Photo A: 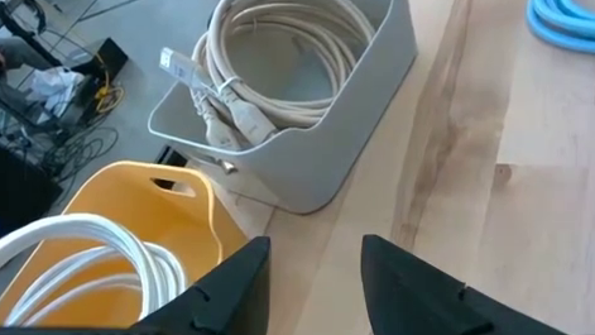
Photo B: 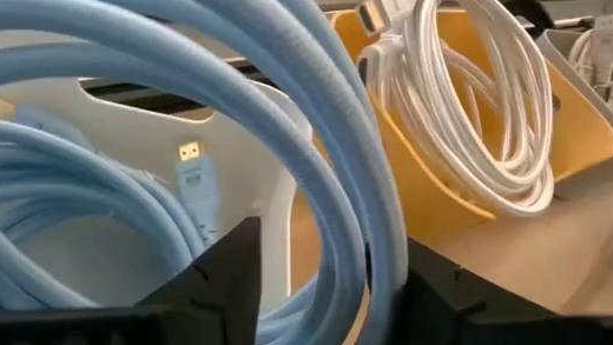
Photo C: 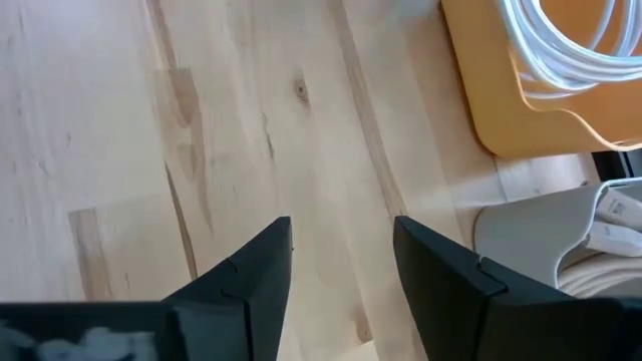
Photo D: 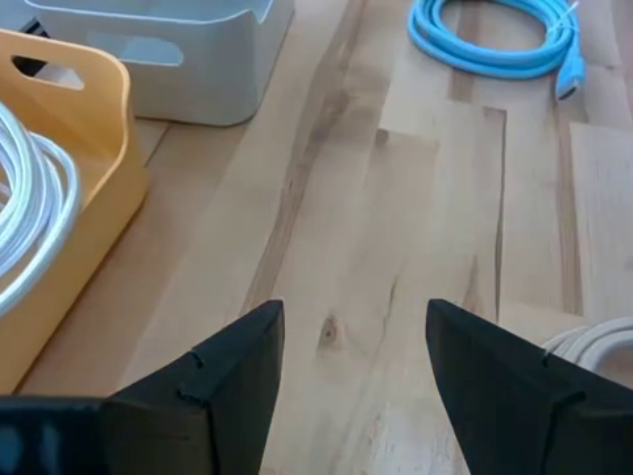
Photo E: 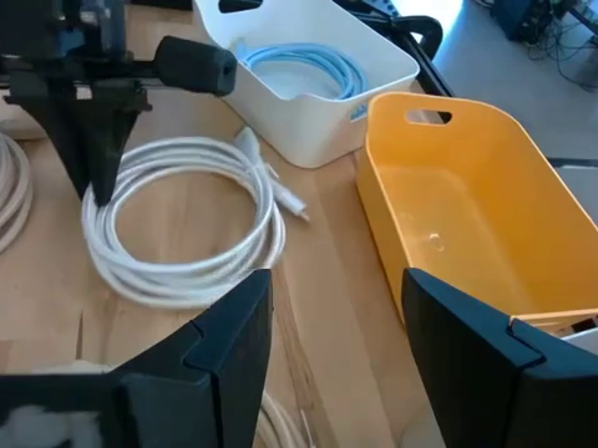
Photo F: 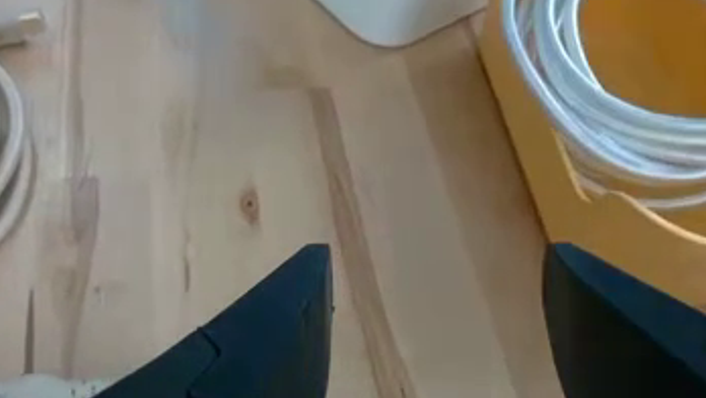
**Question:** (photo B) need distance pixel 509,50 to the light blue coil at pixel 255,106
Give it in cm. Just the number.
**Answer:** 27.6

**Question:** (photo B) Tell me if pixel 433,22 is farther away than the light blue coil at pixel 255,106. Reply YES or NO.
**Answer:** YES

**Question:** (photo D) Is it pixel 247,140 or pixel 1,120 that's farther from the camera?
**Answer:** pixel 247,140

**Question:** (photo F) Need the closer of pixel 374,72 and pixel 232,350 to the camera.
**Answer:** pixel 232,350

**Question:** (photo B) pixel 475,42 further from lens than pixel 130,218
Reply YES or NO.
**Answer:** YES

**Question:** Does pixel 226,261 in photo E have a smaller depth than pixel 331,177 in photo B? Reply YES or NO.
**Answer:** NO

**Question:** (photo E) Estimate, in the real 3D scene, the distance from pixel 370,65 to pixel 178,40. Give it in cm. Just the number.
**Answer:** 23.3

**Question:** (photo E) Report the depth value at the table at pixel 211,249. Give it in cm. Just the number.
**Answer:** 29.4

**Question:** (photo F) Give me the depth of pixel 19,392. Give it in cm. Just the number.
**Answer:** 22.2

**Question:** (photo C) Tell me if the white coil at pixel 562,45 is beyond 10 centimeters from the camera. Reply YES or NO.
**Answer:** YES

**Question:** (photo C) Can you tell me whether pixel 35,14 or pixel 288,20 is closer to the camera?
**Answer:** pixel 35,14

